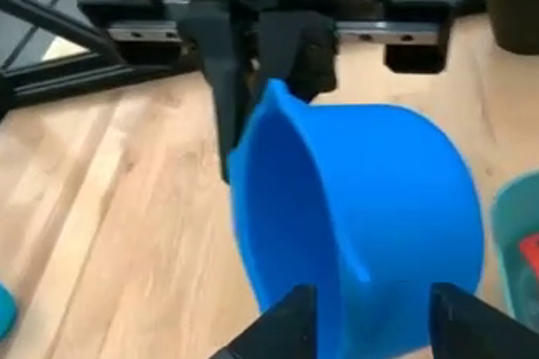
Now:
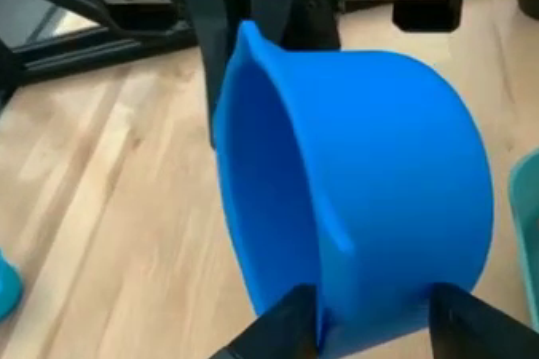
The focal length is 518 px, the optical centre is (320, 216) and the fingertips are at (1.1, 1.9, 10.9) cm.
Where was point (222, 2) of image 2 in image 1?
[231, 44]
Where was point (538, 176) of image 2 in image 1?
[517, 202]
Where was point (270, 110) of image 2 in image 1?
[288, 155]
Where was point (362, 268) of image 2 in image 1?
[376, 294]
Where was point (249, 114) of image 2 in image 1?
[270, 157]
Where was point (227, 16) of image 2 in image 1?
[235, 57]
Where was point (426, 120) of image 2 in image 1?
[426, 165]
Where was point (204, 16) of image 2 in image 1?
[215, 57]
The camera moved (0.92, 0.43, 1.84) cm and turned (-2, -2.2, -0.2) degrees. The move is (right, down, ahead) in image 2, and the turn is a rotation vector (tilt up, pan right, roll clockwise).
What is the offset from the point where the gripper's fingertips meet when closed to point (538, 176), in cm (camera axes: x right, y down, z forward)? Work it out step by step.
Match in image 1: (517, 202)
Lens distortion: small
With the camera's turn undone = (517, 202) rotated by (2, 2.2, 0.2) degrees = (541, 184)
Shift in y = 184 − 176 = 8 px, too small to triangulate
Depth ≈ 28.8 cm
Right of the camera = (x − centre x) × depth / focal length = (538 − 320) × 28.8 / 518 = 12.1 cm
Down from the camera = (y − centre y) × depth / focal length = (176 − 216) × 28.8 / 518 = -2.2 cm
From the fingertips = (right, down, depth) − fingertips = (12.1, -2.2, 28.8) − (1.1, 1.9, 10.9) = (11.0, -4.1, 17.9) cm
If I closed now, would that point be between the fingertips? no
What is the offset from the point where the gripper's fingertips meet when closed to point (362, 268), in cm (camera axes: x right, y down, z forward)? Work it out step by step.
Match in image 1: (376, 294)
Lens distortion: small
With the camera's turn undone = (376, 294) rotated by (2, 2.2, 0.2) degrees = (396, 276)
Shift in x = 396 − 362 = 34 px
Pixels from centre = 396 − 320 = 76 px
Depth = (focal length × move right − pixels from centre × move ahead) / shift = (518 × 0.92 − 76 × 1.84) / 34 = (476.56 − 139.84) / 34 = 336.72 / 34 = 9.9 cm
Right of the camera = (x − centre x) × depth / focal length = (362 − 320) × 9.9 / 518 = 0.8 cm
Down from the camera = (y − centre y) × depth / focal length = (268 − 216) × 9.9 / 518 = 1.0 cm
From the fingertips = (right, down, depth) − fingertips = (0.8, 1.0, 9.9) − (1.1, 1.9, 10.9) = (-0.3, -0.9, -1.0) cm
If I closed now, would that point be between the fingertips? maybe
